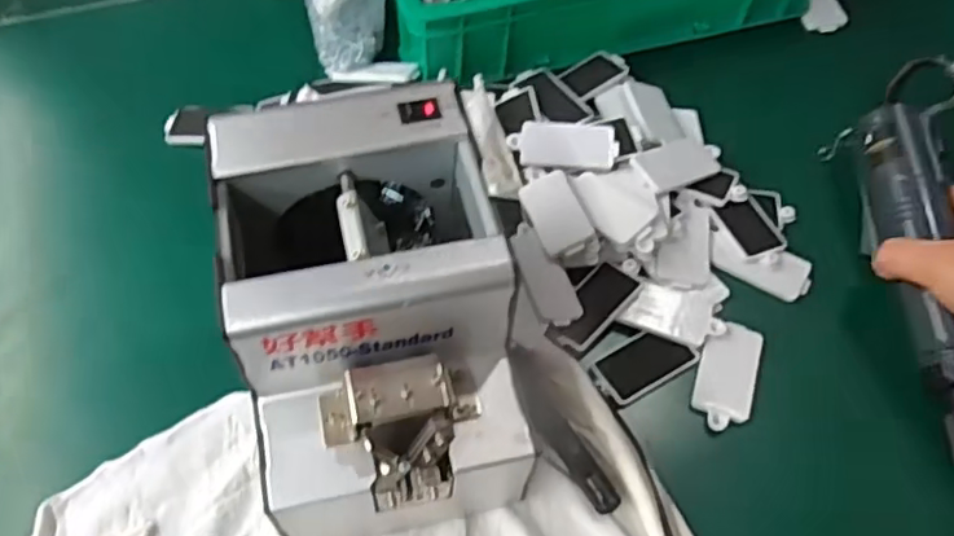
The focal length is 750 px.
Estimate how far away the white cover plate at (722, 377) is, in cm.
44.5
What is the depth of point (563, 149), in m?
0.504
